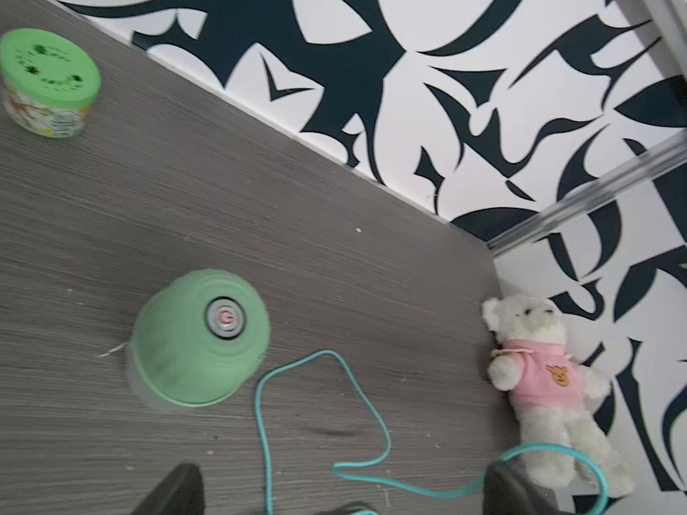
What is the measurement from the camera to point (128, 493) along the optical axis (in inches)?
10.70

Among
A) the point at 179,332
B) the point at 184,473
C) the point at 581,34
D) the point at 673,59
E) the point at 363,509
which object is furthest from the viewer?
the point at 673,59

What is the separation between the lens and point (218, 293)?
0.861 ft

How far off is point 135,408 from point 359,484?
0.785ft

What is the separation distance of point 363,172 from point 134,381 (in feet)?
1.689

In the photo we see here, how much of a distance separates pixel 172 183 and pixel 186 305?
0.209m

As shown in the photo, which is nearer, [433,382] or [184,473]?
[184,473]

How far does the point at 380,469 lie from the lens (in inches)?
16.75

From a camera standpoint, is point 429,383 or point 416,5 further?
point 429,383

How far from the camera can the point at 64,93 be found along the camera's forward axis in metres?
0.316

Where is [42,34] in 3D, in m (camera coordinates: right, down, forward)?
(-0.257, -0.177, 0.322)

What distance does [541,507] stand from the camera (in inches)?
2.86

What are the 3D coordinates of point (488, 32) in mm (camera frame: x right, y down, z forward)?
(188, -274, 510)

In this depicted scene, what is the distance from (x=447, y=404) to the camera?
550 millimetres

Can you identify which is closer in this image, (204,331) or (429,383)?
(204,331)

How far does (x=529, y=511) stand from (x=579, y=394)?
670 mm

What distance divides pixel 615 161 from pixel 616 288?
22.3cm

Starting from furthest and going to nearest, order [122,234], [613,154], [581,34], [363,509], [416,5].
[613,154]
[581,34]
[416,5]
[363,509]
[122,234]

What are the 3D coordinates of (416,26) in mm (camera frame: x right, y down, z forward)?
(92, -274, 496)

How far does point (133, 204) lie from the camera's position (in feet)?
1.209

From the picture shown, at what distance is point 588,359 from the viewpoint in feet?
2.312

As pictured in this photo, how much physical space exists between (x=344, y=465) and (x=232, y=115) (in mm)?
428

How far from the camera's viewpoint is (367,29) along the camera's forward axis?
49.3cm
